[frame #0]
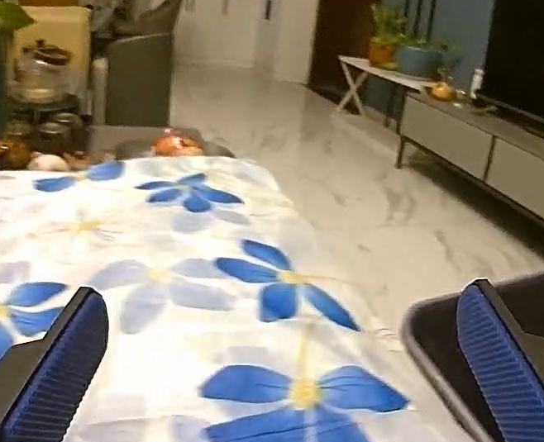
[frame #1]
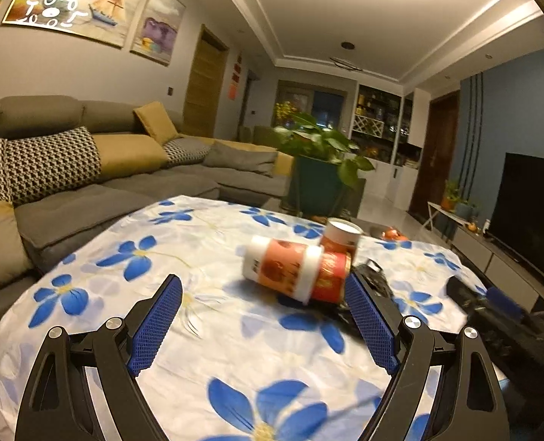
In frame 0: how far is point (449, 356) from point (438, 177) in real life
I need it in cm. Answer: around 210.6cm
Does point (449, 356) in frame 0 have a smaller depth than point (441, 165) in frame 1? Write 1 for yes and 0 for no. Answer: 1
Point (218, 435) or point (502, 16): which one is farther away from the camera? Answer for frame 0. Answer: point (502, 16)
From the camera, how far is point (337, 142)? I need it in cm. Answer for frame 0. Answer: around 278.9cm
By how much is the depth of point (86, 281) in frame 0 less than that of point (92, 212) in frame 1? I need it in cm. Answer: 32.0cm
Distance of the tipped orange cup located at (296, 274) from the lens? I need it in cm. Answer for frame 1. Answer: around 23.5cm
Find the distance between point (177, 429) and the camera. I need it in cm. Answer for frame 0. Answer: around 22.2cm
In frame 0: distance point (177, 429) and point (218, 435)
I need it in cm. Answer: around 2.0cm
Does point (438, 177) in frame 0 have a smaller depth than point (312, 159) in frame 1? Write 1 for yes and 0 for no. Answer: 0
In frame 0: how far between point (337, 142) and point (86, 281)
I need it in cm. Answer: around 255.7cm
